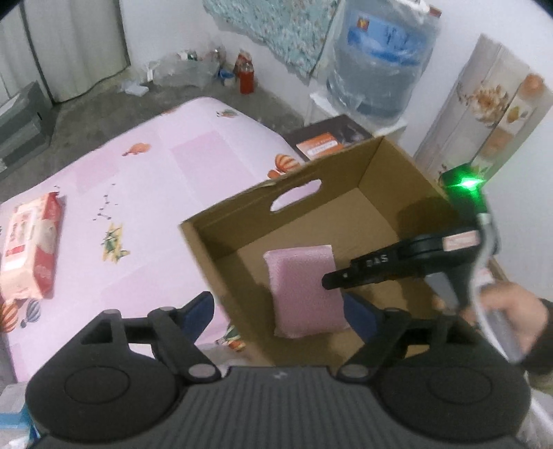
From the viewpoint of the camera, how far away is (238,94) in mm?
1297

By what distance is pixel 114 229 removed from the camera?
13.12 inches

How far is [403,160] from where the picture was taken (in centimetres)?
29.4

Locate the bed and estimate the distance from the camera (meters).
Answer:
[145,180], 0.381 meters

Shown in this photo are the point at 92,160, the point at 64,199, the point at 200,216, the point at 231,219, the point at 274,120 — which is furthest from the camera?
the point at 274,120

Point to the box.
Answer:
(214, 256)

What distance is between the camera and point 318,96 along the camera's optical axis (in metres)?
0.73

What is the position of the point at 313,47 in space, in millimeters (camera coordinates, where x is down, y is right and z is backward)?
(-773, 139, -848)

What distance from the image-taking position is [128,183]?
1.233ft

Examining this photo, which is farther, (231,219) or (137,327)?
(231,219)

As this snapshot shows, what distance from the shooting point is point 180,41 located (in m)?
1.35

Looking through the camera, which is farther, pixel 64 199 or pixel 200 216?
pixel 64 199

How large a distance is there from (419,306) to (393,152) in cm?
21.2

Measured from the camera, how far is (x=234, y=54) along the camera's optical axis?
1313 mm

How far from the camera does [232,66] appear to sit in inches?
53.23

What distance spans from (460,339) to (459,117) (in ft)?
1.98

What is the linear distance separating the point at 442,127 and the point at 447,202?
1.343ft

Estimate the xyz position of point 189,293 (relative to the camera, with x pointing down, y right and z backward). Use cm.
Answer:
(7.3, -11.2, -30.3)

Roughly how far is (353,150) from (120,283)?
348mm
